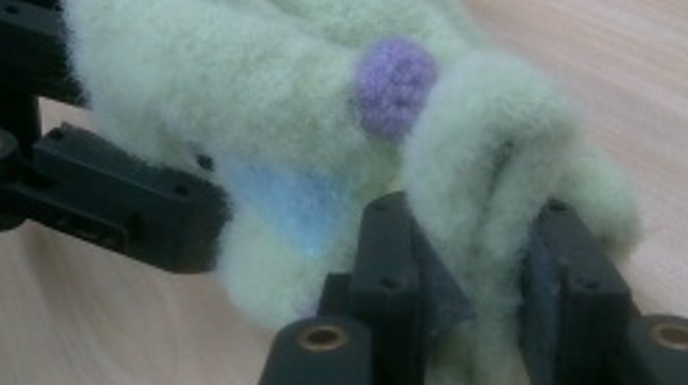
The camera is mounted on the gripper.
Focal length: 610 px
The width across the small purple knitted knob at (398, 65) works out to 1 centimetre.
